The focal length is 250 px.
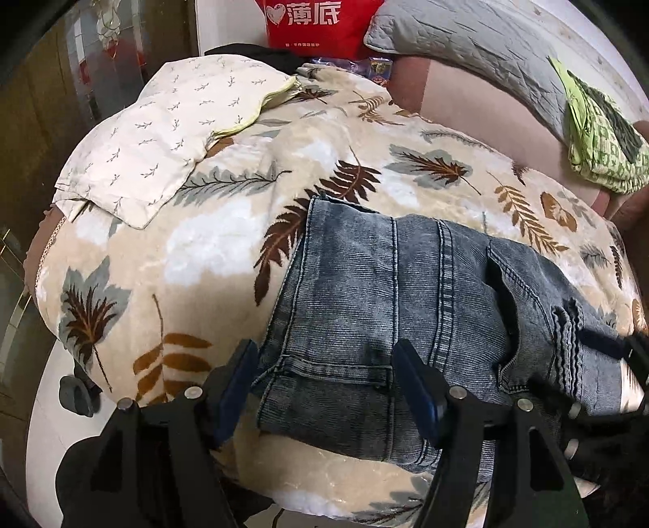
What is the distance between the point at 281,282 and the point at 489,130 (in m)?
0.643

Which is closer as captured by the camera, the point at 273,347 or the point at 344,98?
the point at 273,347

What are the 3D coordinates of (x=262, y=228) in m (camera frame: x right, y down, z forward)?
(-0.053, -0.044, 0.209)

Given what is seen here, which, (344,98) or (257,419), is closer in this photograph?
(257,419)

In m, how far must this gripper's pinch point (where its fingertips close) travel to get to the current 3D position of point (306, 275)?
0.056

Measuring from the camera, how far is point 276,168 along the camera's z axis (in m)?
0.240

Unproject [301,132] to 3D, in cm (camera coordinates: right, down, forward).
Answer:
(-2.4, -16.3, 24.2)

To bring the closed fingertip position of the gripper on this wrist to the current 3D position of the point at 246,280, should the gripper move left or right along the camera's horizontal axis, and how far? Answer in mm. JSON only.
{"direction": "left", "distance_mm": 58}

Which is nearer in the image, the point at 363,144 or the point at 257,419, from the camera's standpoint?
the point at 257,419

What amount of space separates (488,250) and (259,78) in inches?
17.86

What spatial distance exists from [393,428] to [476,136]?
0.667 metres

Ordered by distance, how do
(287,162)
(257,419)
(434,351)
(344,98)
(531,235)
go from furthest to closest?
(344,98) → (531,235) → (287,162) → (434,351) → (257,419)

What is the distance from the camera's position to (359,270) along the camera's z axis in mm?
166

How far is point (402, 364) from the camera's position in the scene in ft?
0.329

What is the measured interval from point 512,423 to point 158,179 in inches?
13.66

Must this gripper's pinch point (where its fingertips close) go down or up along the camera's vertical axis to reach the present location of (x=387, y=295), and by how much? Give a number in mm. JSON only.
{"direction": "up", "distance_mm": 24}

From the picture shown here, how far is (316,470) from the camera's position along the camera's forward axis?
0.125m

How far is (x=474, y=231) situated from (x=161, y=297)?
262 mm

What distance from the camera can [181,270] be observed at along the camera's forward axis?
180 millimetres

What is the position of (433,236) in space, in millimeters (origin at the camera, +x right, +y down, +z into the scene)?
(82, -32, 171)

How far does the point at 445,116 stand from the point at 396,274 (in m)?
0.567

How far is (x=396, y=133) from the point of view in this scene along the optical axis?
37.0 cm

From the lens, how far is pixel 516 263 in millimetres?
183

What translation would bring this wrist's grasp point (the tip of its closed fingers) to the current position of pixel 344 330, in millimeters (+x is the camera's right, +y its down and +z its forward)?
(13, -5, 14)

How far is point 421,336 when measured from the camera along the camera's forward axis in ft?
0.456

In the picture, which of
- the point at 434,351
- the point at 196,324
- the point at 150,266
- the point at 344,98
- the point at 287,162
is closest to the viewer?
the point at 434,351

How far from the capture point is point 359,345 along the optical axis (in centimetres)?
13.9
